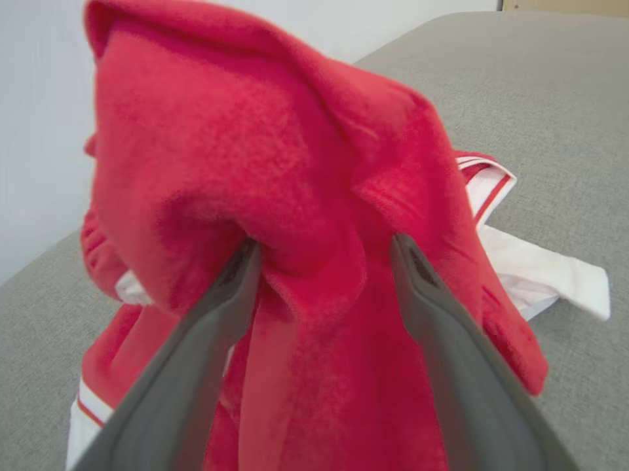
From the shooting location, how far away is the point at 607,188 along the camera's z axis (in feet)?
0.770

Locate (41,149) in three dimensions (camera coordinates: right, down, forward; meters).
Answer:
(-0.290, -0.092, 0.331)

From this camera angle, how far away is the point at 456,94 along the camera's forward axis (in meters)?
0.381

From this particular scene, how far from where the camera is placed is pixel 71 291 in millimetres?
259

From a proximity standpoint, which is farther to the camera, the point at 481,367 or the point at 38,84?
the point at 38,84

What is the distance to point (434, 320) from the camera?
0.077 meters

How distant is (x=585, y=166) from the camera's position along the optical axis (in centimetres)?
25.4

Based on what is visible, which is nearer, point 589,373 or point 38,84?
point 589,373

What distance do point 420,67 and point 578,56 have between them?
193mm

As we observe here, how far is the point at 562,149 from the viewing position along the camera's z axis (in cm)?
27.4

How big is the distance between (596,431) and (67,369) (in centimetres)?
29.6

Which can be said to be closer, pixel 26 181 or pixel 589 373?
pixel 589 373

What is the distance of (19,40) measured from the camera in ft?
0.904

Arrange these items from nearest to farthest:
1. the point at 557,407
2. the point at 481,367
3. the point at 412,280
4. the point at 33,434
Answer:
the point at 481,367, the point at 412,280, the point at 557,407, the point at 33,434

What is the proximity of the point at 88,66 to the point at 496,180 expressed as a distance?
1.310 ft

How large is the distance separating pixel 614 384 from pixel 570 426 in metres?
0.032

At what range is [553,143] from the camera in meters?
0.281

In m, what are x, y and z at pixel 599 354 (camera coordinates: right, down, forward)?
(0.141, 0.059, 0.158)

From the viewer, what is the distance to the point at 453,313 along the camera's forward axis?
0.249 ft

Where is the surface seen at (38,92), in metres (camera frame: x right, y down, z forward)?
(-0.275, -0.143, 0.307)

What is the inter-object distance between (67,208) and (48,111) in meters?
0.115

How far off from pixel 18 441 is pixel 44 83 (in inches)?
12.46

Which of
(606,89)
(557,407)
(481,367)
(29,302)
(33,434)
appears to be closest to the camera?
(481,367)
